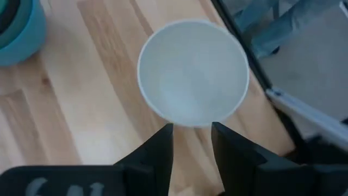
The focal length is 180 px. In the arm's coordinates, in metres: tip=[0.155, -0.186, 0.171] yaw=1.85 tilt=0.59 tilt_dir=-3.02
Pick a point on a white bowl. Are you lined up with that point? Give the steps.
White bowl: at (193, 71)
Where the gripper would land: (170, 137)
Error right in the image: about 0.040 m
Error up in the image: about 0.113 m
Image right, in the arm's axes = (cos(yaw), sin(yaw)) = (cos(1.85), sin(1.85)) = (-0.276, 0.961)
Image up, in the arm's axes = (-sin(yaw), cos(yaw)) = (-0.961, -0.276)
Move = error right * image right + error up * image up = 0.040 * (-0.276, 0.961) + 0.113 * (-0.961, -0.276) = (-0.120, 0.007) m
Goal = tip + move = (0.155, -0.186) + (-0.120, 0.007) = (0.035, -0.179) m
Distance to move = sqrt((-0.120)^2 + 0.007^2) = 0.120 m
Lined up (within 0.02 m)? 0.120 >= 0.02, so no
